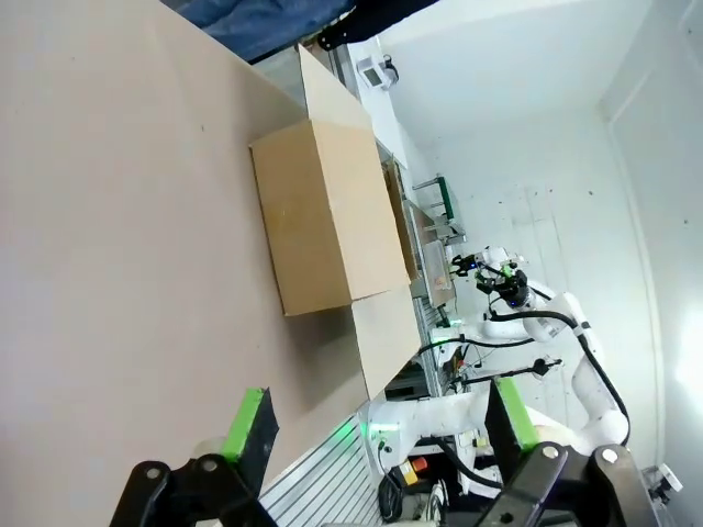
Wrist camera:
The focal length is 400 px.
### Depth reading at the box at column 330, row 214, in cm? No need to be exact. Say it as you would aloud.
Forty-nine centimetres

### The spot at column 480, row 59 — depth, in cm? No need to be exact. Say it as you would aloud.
Two hundred twelve centimetres

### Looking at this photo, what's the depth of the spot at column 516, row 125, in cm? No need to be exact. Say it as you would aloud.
Three hundred fourteen centimetres

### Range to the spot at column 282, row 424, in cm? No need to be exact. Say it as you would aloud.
Forty-six centimetres

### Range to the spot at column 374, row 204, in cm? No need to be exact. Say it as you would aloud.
Fifty-eight centimetres

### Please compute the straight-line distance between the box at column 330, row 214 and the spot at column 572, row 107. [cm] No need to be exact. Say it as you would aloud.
Three hundred thirty-one centimetres

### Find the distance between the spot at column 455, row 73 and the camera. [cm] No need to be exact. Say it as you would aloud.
Two hundred twenty-seven centimetres

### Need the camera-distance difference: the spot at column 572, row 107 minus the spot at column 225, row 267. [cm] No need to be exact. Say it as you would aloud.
Two hundred forty-two centimetres

